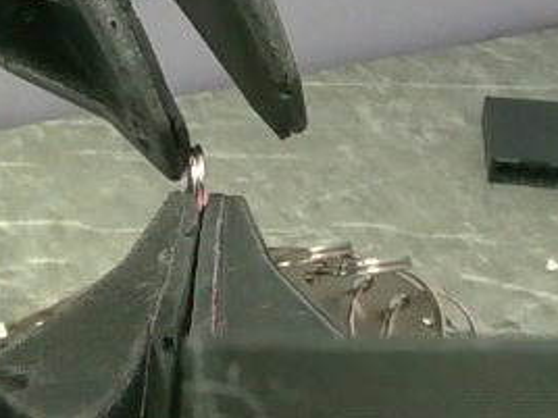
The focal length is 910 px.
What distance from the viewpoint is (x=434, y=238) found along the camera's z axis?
68.8cm

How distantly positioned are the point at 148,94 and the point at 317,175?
1.979ft

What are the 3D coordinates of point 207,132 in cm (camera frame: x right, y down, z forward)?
(-6.4, -6.9, 80.0)

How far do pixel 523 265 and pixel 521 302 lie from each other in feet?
0.134

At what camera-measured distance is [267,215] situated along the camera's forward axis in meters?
0.709

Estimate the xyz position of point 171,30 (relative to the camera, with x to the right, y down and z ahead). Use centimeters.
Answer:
(-10.0, -16.7, 82.7)

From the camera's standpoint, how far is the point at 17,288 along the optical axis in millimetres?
638

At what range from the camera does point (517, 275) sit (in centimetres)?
65.9

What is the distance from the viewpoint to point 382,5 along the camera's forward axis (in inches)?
35.90

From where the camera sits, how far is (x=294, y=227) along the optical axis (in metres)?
0.697

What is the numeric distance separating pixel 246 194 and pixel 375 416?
2.282 ft

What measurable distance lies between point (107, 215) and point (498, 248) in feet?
0.977

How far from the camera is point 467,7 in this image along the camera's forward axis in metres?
0.956

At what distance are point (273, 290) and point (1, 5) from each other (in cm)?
12.3

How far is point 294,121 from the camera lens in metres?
0.161

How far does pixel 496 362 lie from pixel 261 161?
732 millimetres

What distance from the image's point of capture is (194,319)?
94mm

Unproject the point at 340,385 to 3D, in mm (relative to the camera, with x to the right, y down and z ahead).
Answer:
(2, 6, 34)
